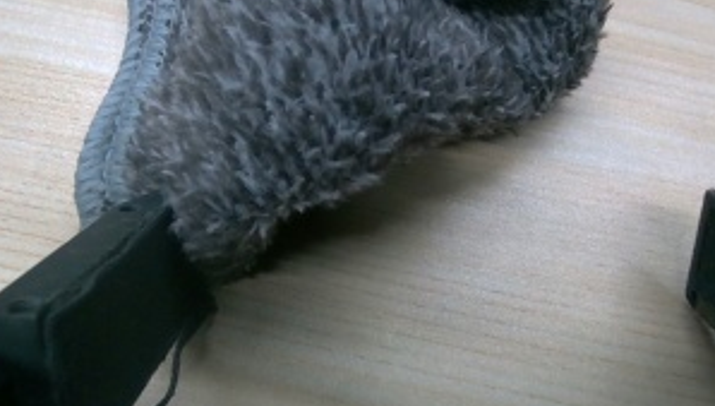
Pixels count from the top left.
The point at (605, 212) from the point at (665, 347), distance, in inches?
Around 1.1 in.

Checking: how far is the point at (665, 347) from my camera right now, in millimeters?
Close to 95 mm.

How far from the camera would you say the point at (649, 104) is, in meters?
Roughly 0.116 m from the viewpoint.

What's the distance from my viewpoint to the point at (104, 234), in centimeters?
Maybe 7.0 cm.

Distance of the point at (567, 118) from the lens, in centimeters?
Depth: 11.5 cm.

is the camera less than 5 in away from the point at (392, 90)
yes

